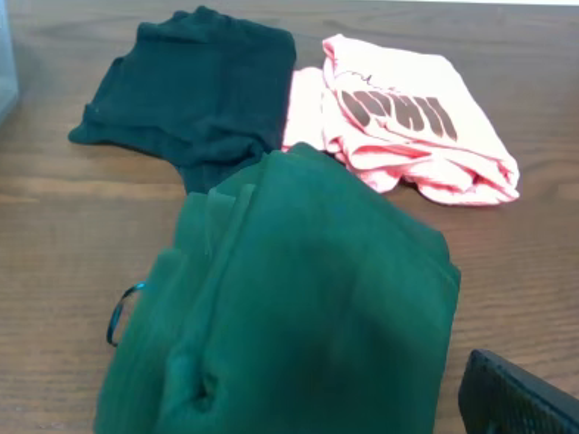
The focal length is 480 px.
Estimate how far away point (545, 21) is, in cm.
54.9
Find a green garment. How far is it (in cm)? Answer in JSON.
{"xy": [273, 381], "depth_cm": 16.9}
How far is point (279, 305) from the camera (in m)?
0.182
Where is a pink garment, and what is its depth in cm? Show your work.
Location: (383, 111)
Endpoints: (290, 99), (502, 143)
Size in the image = √((502 − 290)² + (143 − 99)²) = 217 px
Real size ≈ 15.7 cm
Distance from the camera = focal length × real size ÷ size in the image = 480 × 15.7 ÷ 217 = 34.7 cm
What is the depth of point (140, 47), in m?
0.396
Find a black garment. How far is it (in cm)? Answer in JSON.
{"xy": [187, 105], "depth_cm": 36.4}
